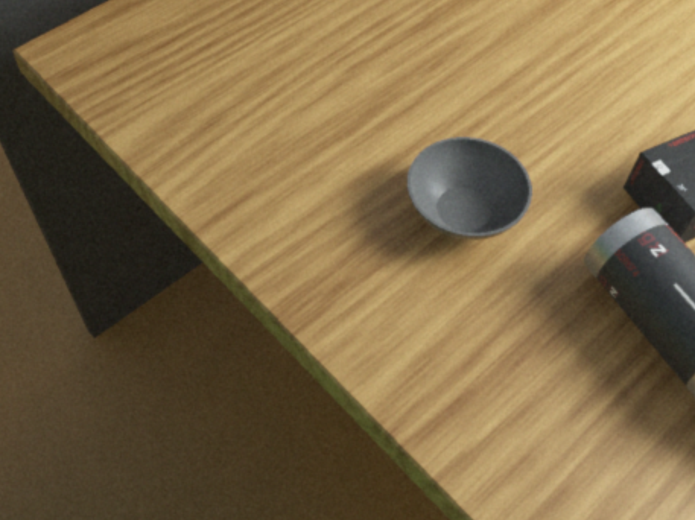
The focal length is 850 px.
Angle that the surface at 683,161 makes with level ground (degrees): 0
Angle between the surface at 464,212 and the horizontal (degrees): 0
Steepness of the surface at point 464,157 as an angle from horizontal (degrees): 54
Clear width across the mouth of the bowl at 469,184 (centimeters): 9
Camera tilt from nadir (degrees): 33
